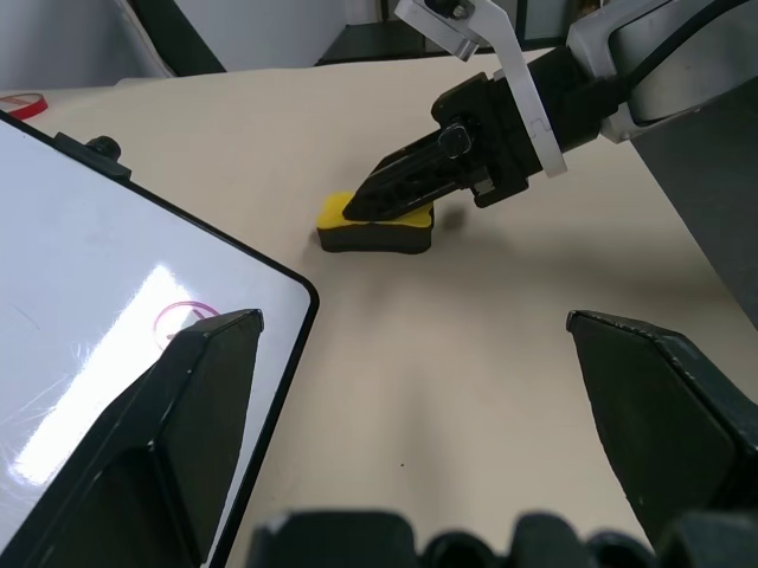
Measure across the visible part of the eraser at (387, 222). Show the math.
Actual size ≈ 7.4 cm
Edges: (316, 222), (432, 223)
Size in pixels = √((432 - 316)² + (223 - 222)²) = 116 px
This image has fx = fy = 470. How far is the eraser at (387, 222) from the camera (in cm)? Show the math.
Distance = focal length × actual size / size in pixels = 470 × 7.4 / 116 = 30.0 cm
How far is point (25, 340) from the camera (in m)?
0.144
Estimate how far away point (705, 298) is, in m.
0.243
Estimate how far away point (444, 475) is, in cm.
18.8
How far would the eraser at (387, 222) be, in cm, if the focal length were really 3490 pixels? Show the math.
Distance = focal length × actual size / size in pixels = 3490 × 7.4 / 116 = 222.6 cm
